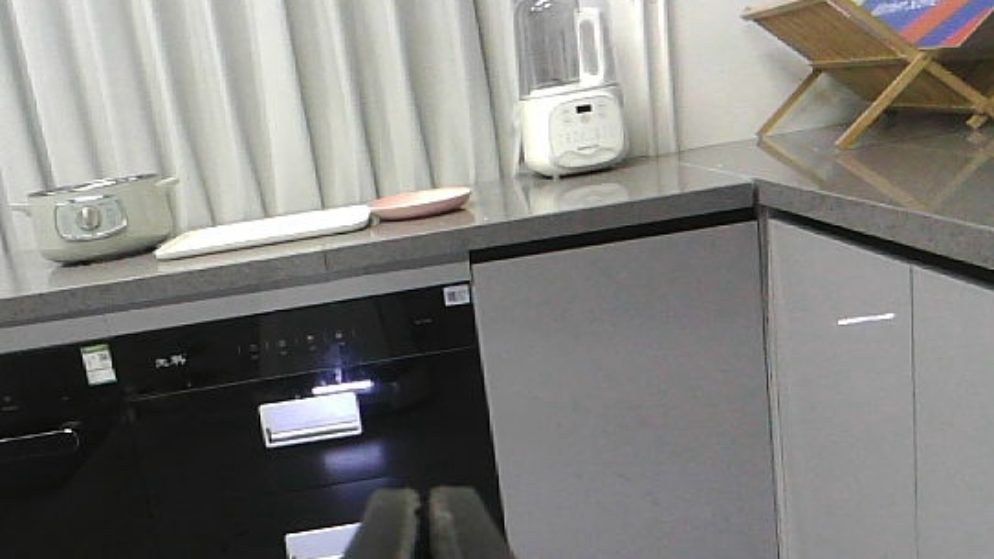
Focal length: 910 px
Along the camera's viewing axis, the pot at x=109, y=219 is 5 ft out.
